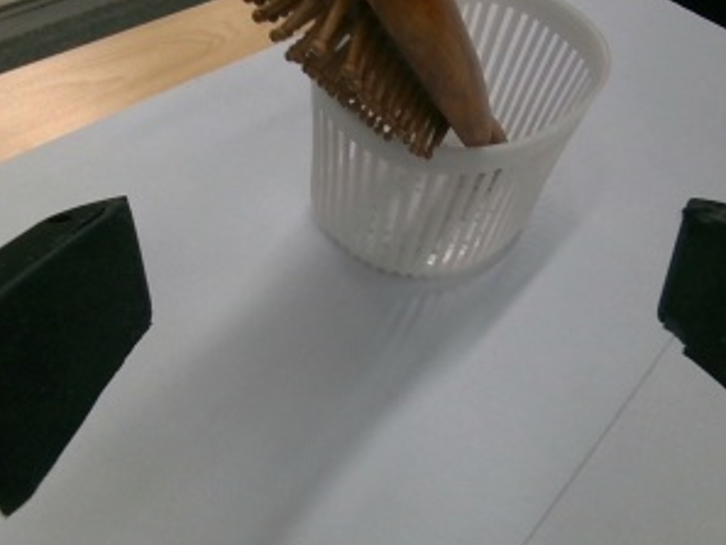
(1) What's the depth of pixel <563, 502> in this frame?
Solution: In camera coordinates, pixel <563, 502> has a depth of 8.3 in.
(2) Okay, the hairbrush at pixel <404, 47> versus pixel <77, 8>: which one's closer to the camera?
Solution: Between the hairbrush at pixel <404, 47> and pixel <77, 8>, the lens is nearest to the hairbrush at pixel <404, 47>.
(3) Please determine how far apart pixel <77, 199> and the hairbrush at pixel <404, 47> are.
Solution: A string stretched from pixel <77, 199> to the hairbrush at pixel <404, 47> would measure 8.3 in.
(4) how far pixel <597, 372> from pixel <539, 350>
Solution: The vector from pixel <597, 372> to pixel <539, 350> has a length of 1.1 in.
